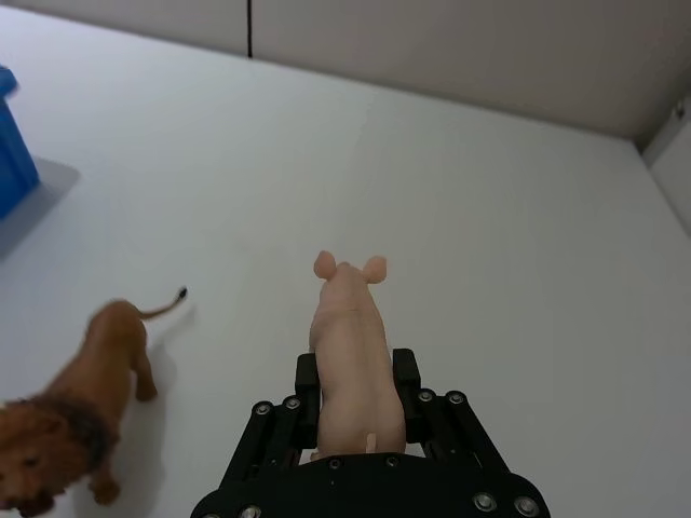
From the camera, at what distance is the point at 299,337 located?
0.747ft

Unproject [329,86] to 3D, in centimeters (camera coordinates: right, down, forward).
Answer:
(-1.7, -16.7, 41.0)

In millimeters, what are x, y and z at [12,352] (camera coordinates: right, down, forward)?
(-156, 43, 195)

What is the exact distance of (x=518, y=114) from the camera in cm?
49.1

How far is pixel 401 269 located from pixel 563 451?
0.444 ft

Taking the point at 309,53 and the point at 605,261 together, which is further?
the point at 309,53

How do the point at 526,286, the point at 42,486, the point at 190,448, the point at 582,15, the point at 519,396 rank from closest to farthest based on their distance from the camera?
1. the point at 42,486
2. the point at 190,448
3. the point at 519,396
4. the point at 526,286
5. the point at 582,15

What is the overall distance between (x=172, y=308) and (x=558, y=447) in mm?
216

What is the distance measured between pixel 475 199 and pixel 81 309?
0.936 feet

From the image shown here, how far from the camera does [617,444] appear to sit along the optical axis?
9.00 inches

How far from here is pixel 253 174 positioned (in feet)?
1.021

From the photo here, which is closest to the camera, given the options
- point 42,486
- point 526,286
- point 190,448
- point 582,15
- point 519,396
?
point 42,486

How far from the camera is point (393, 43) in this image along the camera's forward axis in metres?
0.418

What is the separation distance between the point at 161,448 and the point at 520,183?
1.114 ft

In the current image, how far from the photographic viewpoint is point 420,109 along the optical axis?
1.370ft

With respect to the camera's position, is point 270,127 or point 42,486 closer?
point 42,486

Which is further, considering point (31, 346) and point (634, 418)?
point (634, 418)

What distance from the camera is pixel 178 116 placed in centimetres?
34.3

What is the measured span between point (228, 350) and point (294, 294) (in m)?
0.050

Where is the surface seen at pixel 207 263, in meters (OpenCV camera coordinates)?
(-0.082, 0.003, 0.249)

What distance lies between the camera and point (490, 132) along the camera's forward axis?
0.421m

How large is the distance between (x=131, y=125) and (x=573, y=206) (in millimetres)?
374

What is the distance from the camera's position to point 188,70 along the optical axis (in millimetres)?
387
